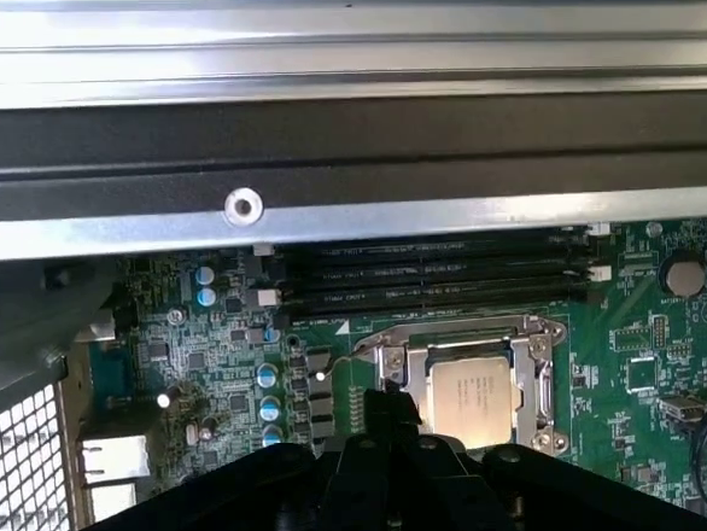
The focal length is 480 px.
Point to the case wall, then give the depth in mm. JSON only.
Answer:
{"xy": [328, 162], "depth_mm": 63}

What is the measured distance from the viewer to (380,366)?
8.44 inches

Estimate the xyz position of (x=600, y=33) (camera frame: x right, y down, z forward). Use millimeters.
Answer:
(127, -120, 243)

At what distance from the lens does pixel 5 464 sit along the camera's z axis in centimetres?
13.9

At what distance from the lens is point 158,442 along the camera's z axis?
19.8cm

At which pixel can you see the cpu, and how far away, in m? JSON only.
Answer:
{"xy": [479, 402], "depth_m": 0.218}

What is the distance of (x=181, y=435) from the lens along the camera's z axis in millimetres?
211

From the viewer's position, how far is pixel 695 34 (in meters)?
0.25

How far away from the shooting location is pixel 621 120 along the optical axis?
0.07 metres

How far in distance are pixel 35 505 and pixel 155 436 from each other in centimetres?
4.7

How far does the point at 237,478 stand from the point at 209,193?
0.187ft

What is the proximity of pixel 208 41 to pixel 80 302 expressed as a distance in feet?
0.48

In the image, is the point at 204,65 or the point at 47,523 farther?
the point at 204,65

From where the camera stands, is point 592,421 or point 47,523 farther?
point 592,421

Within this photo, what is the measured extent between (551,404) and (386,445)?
149 millimetres

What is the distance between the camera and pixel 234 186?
6.2 centimetres

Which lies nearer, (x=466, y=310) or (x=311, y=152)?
(x=311, y=152)

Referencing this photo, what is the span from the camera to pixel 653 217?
70 millimetres

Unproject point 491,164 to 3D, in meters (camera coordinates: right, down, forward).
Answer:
(0.019, -0.014, 0.066)
